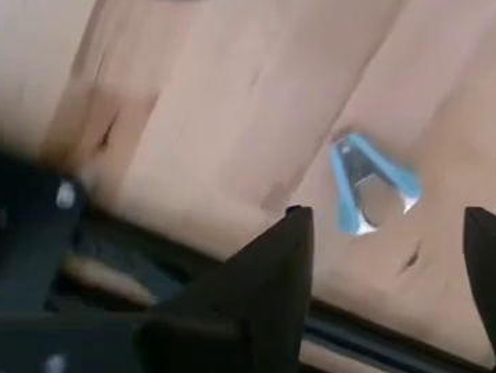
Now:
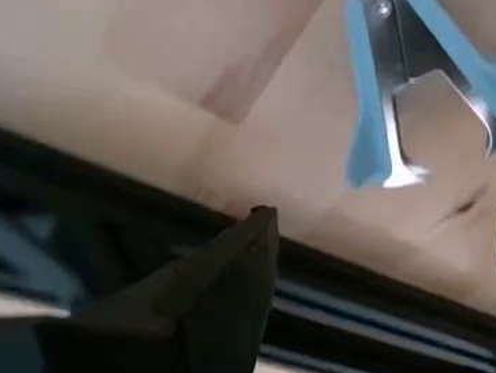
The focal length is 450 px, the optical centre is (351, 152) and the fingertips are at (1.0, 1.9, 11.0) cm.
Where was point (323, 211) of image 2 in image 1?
[328, 270]
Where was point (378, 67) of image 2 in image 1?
[347, 173]
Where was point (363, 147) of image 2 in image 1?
[343, 212]
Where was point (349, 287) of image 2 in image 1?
[350, 325]
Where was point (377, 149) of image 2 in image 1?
[350, 213]
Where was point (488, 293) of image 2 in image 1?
[445, 333]
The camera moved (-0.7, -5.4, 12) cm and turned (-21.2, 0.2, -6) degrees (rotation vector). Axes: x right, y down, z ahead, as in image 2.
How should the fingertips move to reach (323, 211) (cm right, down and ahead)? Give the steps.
In image 1: (328, 270)
Lens distortion: small
Corrected for the turn = (328, 270) rotated by (21.2, -0.2, 6) degrees = (324, 98)
Disparity in y = 98 - 211 = -113 px
Pixels from centre = 98 - 152 = -54 px
Depth = (focal length × move down - pixels from centre × move ahead) / disparity = (450 × (-5.4) - (-54) × 12) / (-113) = (-2430 - (-648)) / (-113) = -1782 / (-113) = 15.8 cm
Right of the camera = (x - centre x) × depth / focal length = (323 - 351) × 15.8 / 450 = -1.0 cm
Down from the camera = (y - centre y) × depth / focal length = (211 - 152) × 15.8 / 450 = 2.1 cm
From the fingertips = (right, down, depth) - fingertips = (-1.0, 2.1, 15.8) - (1.0, 1.9, 11.0) = (-2.0, 0.2, 4.8) cm
Would the fingertips close on that exact spot? no
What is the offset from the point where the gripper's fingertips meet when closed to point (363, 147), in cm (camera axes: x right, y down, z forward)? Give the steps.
In image 1: (343, 212)
Lens distortion: small
Corrected for the turn = (343, 212) rotated by (21.2, -0.2, 6) degrees = (344, 42)
Disparity in y = 42 - 147 = -105 px
Pixels from centre = 42 - 152 = -110 px
Depth = (focal length × move down - pixels from centre × move ahead) / disparity = (450 × (-5.4) - (-110) × 12) / (-105) = (-2430 - (-1320)) / (-105) = -1110 / (-105) = 10.6 cm
Right of the camera = (x - centre x) × depth / focal length = (363 - 351) × 10.6 / 450 = 0.3 cm
Down from the camera = (y - centre y) × depth / focal length = (147 - 152) × 10.6 / 450 = -0.1 cm
From the fingertips = (right, down, depth) - fingertips = (0.3, -0.1, 10.6) - (1.0, 1.9, 11.0) = (-0.7, -2.0, -0.4) cm
Would the fingertips close on that exact spot? no
